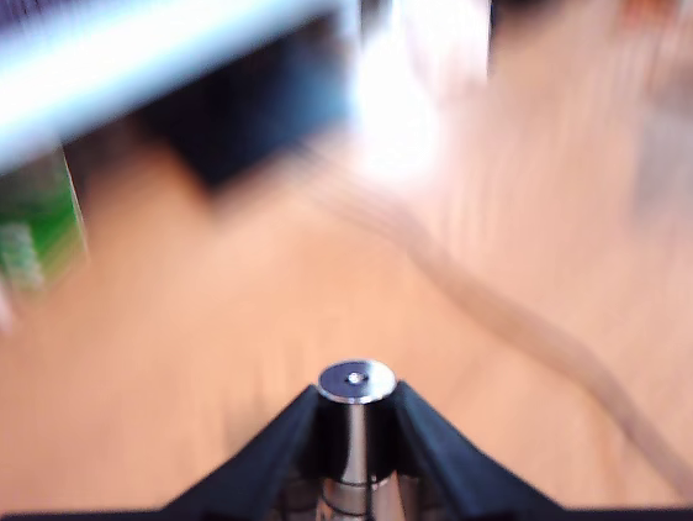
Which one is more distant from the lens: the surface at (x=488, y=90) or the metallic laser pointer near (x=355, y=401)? the surface at (x=488, y=90)
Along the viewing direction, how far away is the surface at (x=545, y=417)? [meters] around 0.327m
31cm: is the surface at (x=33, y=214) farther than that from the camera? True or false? true
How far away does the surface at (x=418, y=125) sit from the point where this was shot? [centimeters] around 46.4cm
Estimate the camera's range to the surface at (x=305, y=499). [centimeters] around 10.4cm
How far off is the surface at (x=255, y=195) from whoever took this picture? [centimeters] around 43.9cm
